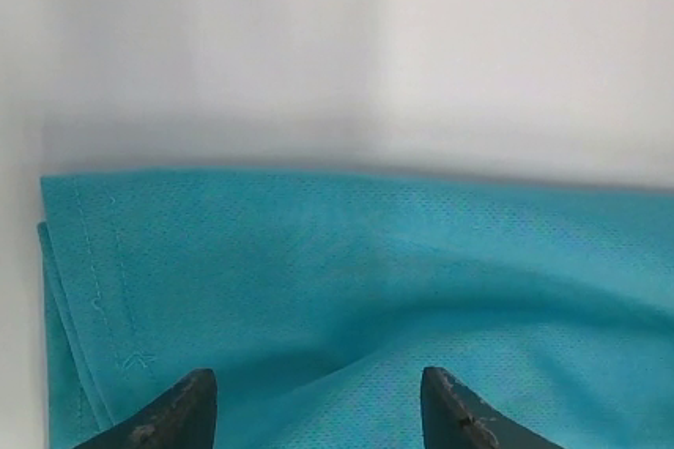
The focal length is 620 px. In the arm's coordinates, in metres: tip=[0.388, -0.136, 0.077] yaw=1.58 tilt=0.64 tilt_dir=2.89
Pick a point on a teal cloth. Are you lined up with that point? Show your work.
Teal cloth: at (641, 326)
Going straight down, the gripper lands at: (283, 315)
Error right in the image ≈ 0.140 m
Error up in the image ≈ -0.013 m
Image right, in the arm's axes = (cos(yaw), sin(yaw)) = (cos(1.58), sin(1.58)) = (-0.009, 1.000)
Image up, in the arm's axes = (-sin(yaw), cos(yaw)) = (-1.000, -0.009)
Move = error right × image right + error up × image up = 0.140 × (-0.009, 1.000) + (-0.013) × (-1.000, -0.009) = (0.012, 0.140) m
New position = tip + move = (0.388, -0.136) + (0.012, 0.140) = (0.400, 0.004) m
Length of the move = √(0.012² + 0.140²) = 0.141 m
Lined up (within 0.02 m)? 0.141 ≥ 0.02, so no
